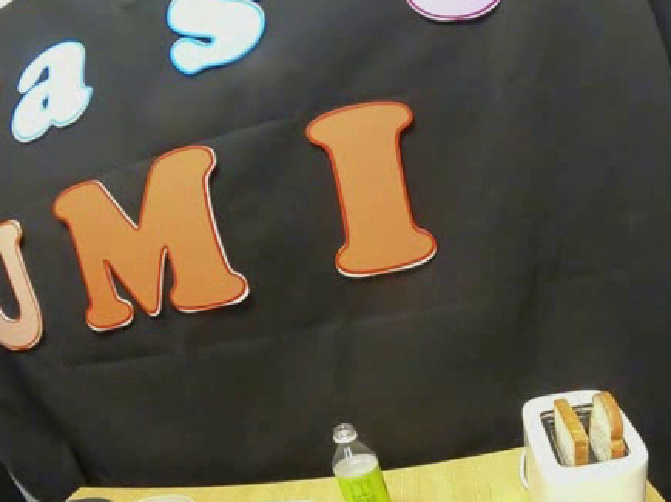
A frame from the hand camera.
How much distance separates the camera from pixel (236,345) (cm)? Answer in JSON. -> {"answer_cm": 86.2}
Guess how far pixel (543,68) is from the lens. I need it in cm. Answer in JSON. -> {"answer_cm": 71.4}
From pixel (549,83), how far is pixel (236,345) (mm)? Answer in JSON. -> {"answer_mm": 745}
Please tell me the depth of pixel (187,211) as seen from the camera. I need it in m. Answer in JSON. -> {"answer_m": 0.834}
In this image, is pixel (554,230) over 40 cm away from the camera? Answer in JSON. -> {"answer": true}
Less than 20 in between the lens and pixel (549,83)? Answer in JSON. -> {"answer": false}
